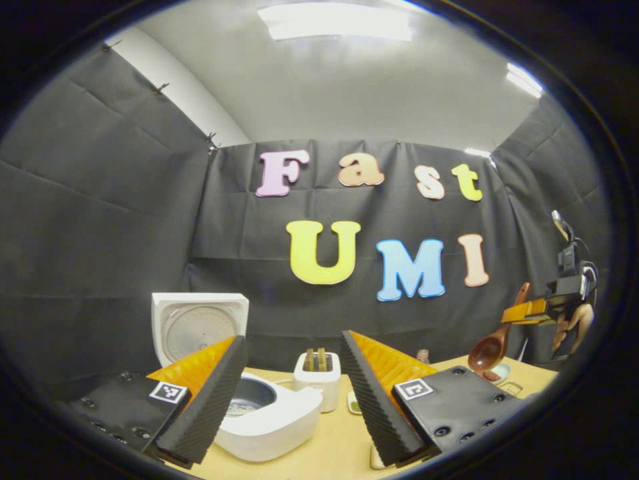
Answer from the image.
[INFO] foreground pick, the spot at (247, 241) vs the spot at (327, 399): spot at (327, 399)
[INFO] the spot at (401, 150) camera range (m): 1.150
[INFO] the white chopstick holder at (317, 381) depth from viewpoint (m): 0.476
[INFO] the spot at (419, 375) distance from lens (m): 0.080
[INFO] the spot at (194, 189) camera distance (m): 1.058
